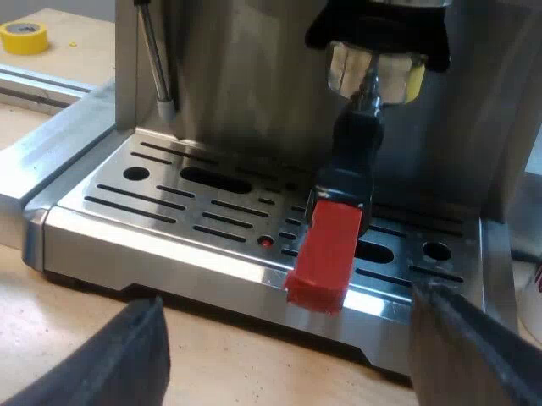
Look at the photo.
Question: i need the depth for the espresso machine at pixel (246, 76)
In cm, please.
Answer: 38 centimeters

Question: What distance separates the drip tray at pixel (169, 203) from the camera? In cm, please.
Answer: 36 centimeters

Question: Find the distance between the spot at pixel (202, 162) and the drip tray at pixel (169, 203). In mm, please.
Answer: 59 millimeters

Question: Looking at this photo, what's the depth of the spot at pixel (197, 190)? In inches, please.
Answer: 15 inches

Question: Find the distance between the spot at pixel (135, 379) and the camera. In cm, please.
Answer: 10 centimeters

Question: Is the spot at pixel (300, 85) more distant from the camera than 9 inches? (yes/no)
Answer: Yes

